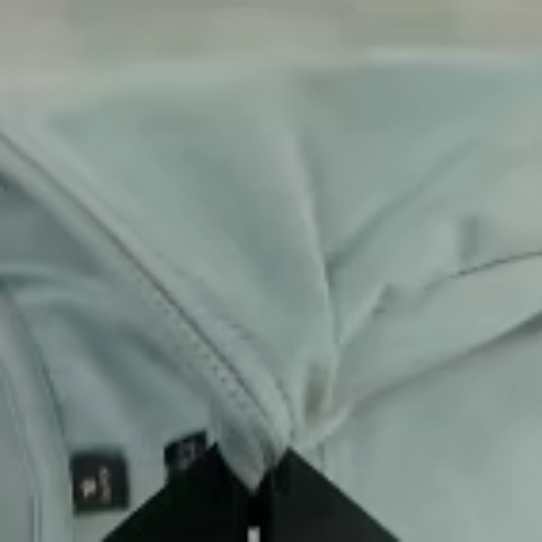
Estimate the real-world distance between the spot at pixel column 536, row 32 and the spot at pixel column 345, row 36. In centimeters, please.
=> 6.7 centimetres
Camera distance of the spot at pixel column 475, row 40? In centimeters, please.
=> 28.4 centimetres
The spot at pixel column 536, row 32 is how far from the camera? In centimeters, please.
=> 29.3 centimetres
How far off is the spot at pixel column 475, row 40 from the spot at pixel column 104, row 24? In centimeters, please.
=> 11.3 centimetres
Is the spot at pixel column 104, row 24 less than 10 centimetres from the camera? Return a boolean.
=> false
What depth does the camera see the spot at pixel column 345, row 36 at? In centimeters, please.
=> 26.8 centimetres
